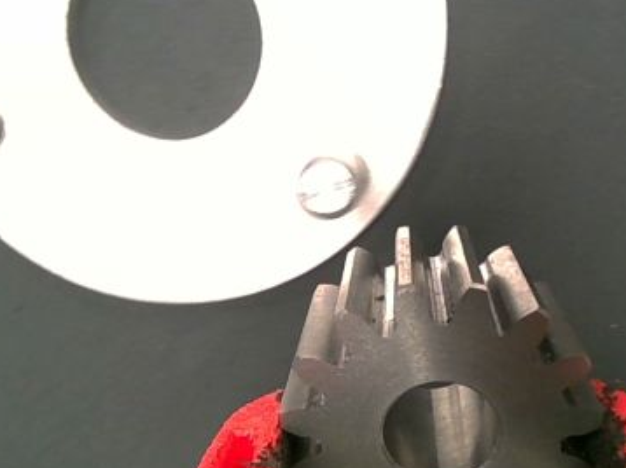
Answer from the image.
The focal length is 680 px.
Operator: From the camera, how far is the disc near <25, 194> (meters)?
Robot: Depth: 0.179 meters.
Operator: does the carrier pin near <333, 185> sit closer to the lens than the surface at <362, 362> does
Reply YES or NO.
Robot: NO
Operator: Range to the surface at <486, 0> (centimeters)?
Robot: I'd estimate 16.4 centimeters.
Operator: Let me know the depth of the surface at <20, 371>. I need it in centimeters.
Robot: 19.7 centimeters or so.
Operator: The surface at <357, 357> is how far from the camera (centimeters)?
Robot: Approximately 8.1 centimeters.
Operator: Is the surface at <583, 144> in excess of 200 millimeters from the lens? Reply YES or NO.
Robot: NO
